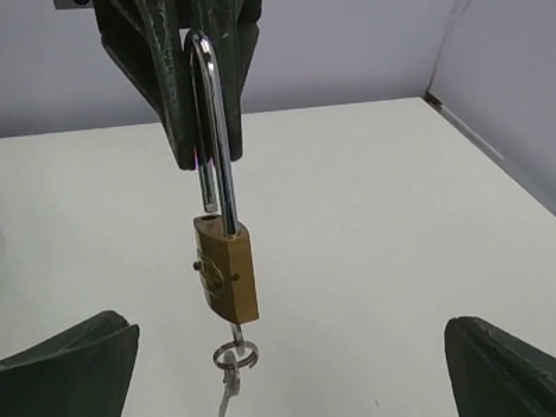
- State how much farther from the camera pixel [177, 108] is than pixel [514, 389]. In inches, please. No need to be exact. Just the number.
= 2
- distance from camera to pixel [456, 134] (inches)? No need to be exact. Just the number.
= 35
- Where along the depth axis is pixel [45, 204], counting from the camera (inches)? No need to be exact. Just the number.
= 25
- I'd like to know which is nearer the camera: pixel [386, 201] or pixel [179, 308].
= pixel [179, 308]
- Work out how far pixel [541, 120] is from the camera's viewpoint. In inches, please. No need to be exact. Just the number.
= 31
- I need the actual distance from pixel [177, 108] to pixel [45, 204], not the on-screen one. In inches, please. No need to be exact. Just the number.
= 21
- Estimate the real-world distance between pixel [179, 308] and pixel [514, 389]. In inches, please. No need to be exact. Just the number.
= 18
